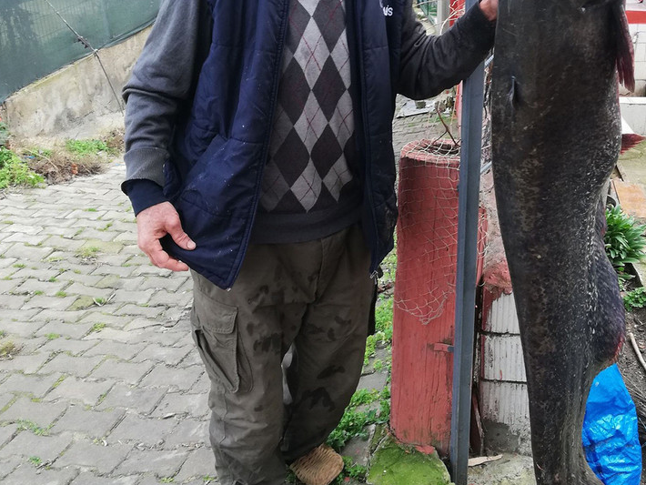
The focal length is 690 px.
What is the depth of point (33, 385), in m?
3.740
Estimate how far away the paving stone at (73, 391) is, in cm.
368.2
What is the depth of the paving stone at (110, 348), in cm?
412.5
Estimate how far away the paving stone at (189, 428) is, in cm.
334.0
